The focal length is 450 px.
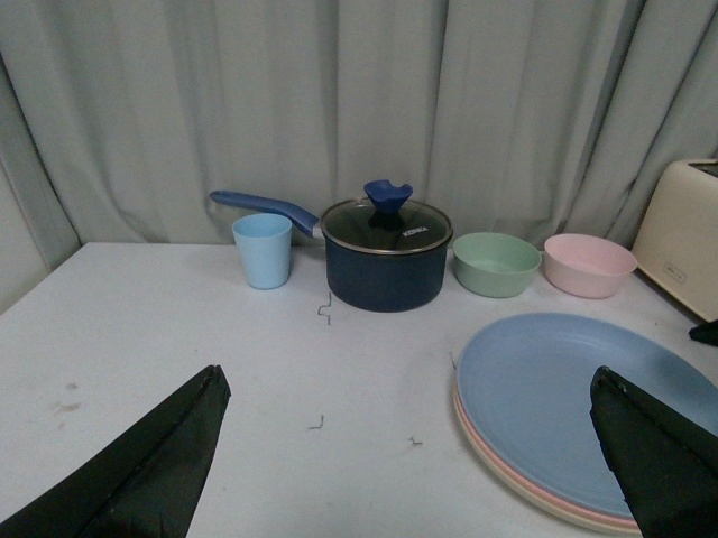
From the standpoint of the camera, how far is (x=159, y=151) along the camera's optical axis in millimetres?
591

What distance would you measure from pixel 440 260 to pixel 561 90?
266 millimetres

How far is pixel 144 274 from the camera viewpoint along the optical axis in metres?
0.63

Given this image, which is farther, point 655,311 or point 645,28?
point 655,311

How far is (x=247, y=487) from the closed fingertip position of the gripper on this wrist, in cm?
30.5

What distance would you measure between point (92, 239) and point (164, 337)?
0.30 m

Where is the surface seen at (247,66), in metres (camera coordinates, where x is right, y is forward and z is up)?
(-0.133, 0.533, 0.250)

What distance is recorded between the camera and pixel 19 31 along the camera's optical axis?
1.671 feet

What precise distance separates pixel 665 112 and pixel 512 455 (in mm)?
490

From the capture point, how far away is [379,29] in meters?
0.51

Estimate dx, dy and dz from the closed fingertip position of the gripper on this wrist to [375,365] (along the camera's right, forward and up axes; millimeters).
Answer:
(9, 377, -75)

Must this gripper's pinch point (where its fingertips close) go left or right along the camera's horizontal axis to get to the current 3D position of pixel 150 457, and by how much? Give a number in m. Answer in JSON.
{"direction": "left", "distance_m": 0.042}

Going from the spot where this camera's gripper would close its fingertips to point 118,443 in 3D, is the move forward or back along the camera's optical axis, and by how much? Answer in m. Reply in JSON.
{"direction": "back", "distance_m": 0.028}

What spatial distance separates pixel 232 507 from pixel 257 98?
1.487ft

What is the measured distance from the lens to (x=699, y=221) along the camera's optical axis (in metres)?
0.55

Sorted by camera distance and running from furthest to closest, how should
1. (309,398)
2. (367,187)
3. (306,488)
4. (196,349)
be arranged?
(367,187) → (196,349) → (309,398) → (306,488)

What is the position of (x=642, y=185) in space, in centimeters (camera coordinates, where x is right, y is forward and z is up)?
(39.7, 62.1, 12.6)

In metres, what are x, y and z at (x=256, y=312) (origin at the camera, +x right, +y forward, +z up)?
(-0.128, 0.559, -0.046)

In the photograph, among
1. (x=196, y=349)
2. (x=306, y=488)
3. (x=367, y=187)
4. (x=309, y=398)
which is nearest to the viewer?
(x=306, y=488)

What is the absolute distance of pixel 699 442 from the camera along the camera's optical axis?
0.247 ft

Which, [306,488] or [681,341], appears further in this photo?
[681,341]

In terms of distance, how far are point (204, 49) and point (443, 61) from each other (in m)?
0.29

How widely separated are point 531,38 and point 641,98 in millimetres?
164

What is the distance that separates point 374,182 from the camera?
566mm

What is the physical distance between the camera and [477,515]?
33.2 centimetres

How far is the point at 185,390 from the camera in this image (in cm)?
8.8
